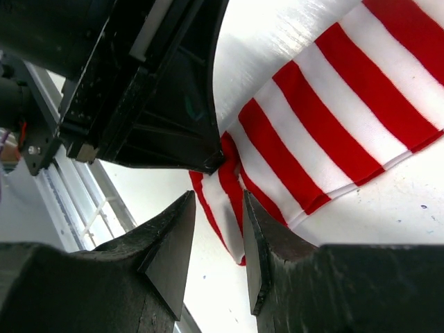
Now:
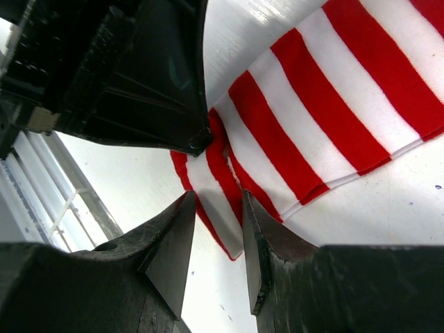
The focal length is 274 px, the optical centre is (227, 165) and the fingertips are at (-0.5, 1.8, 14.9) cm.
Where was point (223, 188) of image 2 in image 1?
[232, 200]
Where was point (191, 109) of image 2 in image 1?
[206, 136]
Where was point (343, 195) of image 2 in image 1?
[342, 205]
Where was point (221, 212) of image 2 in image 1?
[230, 222]
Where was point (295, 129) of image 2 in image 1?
[297, 146]
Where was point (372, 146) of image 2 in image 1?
[365, 158]
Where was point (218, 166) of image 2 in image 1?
[228, 182]
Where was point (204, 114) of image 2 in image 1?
[217, 139]
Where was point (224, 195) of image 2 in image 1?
[233, 206]
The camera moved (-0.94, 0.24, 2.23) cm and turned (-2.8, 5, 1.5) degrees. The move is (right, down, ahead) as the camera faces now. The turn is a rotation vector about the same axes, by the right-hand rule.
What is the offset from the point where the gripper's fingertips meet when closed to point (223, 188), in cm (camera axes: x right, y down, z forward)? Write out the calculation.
In image 1: (232, 200)
Lens distortion: small
Corrected for the turn = (232, 200) rotated by (2.8, -5, -1.5) degrees = (209, 187)
Parallax in x = 209 - 223 = -14 px
Pixels from centre = 209 - 227 = -18 px
Depth = (focal length × move right - pixels from centre × move ahead) / parallax = (274 × (-0.94) - (-18) × 2.23) / (-14) = (-257.56 - (-40.14)) / (-14) = -217.42 / (-14) = 15.5 cm
Right of the camera = (x - centre x) × depth / focal length = (223 - 227) × 15.5 / 274 = -0.2 cm
Down from the camera = (y - centre y) × depth / focal length = (188 - 165) × 15.5 / 274 = 1.3 cm
Offset = (right, down, depth) - fingertips = (-0.2, 1.3, 15.5) - (-0.5, 1.8, 14.9) = (0.3, -0.5, 0.6) cm
Would the fingertips close on that exact spot? maybe
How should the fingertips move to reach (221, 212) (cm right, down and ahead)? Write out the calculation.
In image 1: (230, 222)
Lens distortion: small
Corrected for the turn = (230, 222) rotated by (2.8, -5, -1.5) degrees = (207, 208)
Parallax in x = 207 - 221 = -14 px
Pixels from centre = 207 - 227 = -20 px
Depth = (focal length × move right - pixels from centre × move ahead) / parallax = (274 × (-0.94) - (-20) × 2.23) / (-14) = (-257.56 - (-44.6)) / (-14) = -212.96 / (-14) = 15.2 cm
Right of the camera = (x - centre x) × depth / focal length = (221 - 227) × 15.2 / 274 = -0.3 cm
Down from the camera = (y - centre y) × depth / focal length = (212 - 165) × 15.2 / 274 = 2.6 cm
Offset = (right, down, depth) - fingertips = (-0.3, 2.6, 15.2) - (-0.5, 1.8, 14.9) = (0.2, 0.8, 0.3) cm
Would the fingertips close on that exact spot? yes
